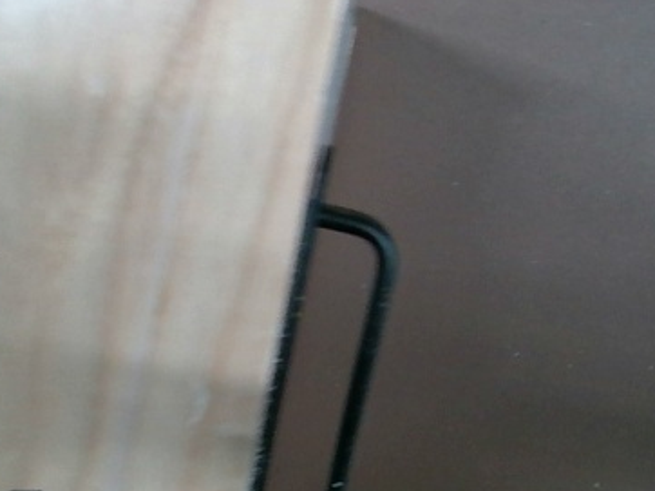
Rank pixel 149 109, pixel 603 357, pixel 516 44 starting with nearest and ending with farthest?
pixel 149 109, pixel 516 44, pixel 603 357

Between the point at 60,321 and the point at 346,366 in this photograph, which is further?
the point at 346,366

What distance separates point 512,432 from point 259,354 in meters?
0.274

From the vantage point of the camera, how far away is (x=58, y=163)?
19.1cm

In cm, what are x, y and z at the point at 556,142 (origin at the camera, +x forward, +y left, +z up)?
(39.2, -12.5, 5.6)

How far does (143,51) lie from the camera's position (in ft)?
0.605

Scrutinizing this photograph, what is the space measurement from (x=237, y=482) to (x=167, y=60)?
12.4 centimetres

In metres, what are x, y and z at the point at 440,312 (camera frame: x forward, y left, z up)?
(0.415, -0.066, -0.040)

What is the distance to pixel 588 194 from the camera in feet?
1.301

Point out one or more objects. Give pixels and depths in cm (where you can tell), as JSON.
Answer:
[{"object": "black wire handle", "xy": [353, 412]}, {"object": "drawer", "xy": [201, 356], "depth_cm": 20.1}]

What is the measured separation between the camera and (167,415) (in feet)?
0.673

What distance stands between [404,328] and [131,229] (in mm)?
251

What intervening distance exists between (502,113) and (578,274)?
0.102 m

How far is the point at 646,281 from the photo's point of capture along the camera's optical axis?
0.403m

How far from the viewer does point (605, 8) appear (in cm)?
37.7

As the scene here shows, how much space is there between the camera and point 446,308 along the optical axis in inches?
16.31

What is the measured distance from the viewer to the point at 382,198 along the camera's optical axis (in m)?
0.404

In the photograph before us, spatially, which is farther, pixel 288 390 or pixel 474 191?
pixel 288 390
